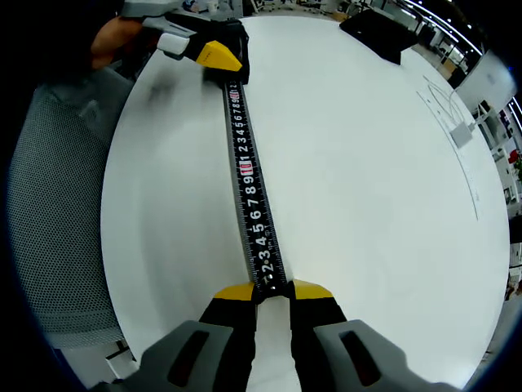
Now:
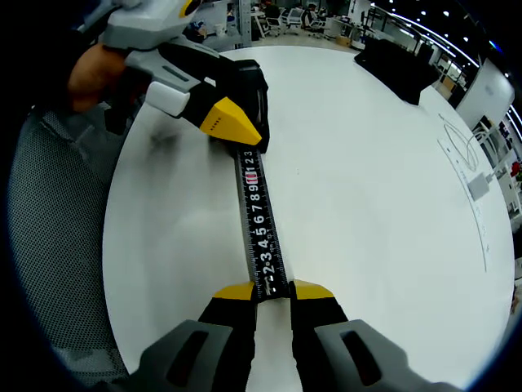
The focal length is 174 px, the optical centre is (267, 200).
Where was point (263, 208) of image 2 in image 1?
[242, 114]
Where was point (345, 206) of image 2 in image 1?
[315, 119]
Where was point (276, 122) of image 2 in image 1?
[259, 67]
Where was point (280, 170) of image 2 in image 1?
[259, 95]
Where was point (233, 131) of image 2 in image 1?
[220, 60]
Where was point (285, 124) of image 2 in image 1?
[266, 68]
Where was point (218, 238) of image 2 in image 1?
[204, 142]
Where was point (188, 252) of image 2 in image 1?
[177, 157]
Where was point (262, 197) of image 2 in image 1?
[241, 107]
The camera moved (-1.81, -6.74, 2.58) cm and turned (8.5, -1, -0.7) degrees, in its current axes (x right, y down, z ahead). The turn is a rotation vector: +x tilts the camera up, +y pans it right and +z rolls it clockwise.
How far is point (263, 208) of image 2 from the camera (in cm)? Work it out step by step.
In image 1: (242, 114)
Lens distortion: too large to triangulate
Depth by eye: about 13.9 cm
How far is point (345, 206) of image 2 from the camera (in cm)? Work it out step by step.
In image 1: (315, 119)
Lens distortion: too large to triangulate
Depth by eye: about 15.4 cm
